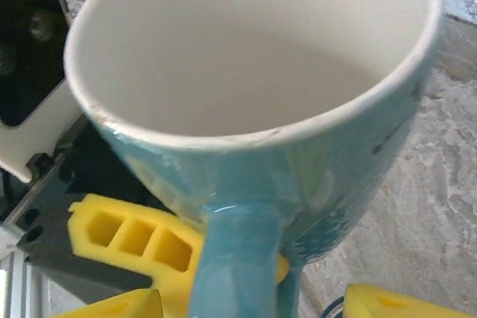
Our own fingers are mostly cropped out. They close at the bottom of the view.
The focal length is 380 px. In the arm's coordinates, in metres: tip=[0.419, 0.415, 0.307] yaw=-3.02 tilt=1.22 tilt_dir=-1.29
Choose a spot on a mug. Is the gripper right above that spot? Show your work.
Mug: at (251, 66)
Going straight down, the gripper lands at: (253, 304)
Offset right in the picture ≈ 0.012 m
Offset up in the picture ≈ 0.064 m
Picture right, in the arm's axes = (cos(yaw), sin(yaw)) = (cos(-3.02), sin(-3.02)) = (-0.993, -0.121)
Picture up, in the arm's axes = (-sin(yaw), cos(yaw)) = (0.121, -0.993)
Move = offset right × picture right + offset up × picture up = 0.012 × (-0.993, -0.121) + 0.064 × (0.121, -0.993) = (-0.004, -0.065) m
Goal = tip + move = (0.419, 0.415) + (-0.004, -0.065) = (0.415, 0.350) m
Length of the move = √((-0.004)² + (-0.065)²) = 0.065 m
Lined up (within 0.02 m)? 0.065 ≥ 0.02, so no
